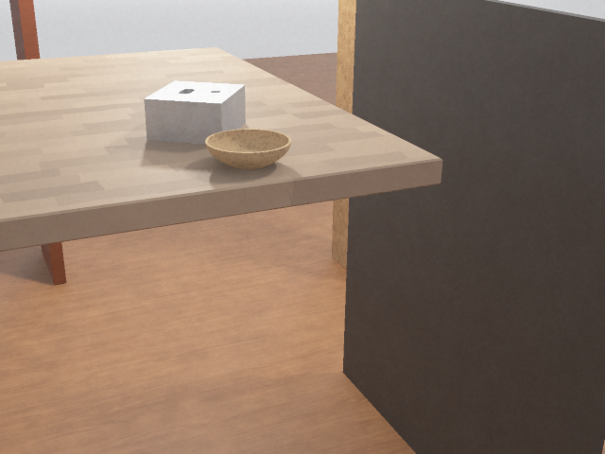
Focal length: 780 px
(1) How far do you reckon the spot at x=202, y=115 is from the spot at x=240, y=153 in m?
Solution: 0.126
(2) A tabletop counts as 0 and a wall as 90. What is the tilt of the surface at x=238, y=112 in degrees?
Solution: 90
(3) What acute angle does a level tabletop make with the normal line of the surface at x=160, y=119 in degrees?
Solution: 0
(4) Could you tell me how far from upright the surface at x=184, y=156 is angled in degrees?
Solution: 90
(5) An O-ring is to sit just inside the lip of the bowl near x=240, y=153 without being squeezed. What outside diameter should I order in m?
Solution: 0.084
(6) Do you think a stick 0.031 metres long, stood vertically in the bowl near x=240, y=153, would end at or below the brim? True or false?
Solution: False
